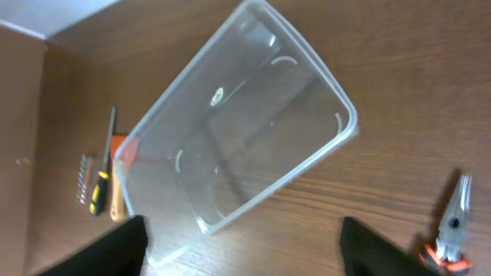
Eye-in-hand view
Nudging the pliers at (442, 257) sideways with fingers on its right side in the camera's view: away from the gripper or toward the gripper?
Toward the gripper
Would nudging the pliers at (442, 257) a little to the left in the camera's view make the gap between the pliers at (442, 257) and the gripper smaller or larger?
Smaller
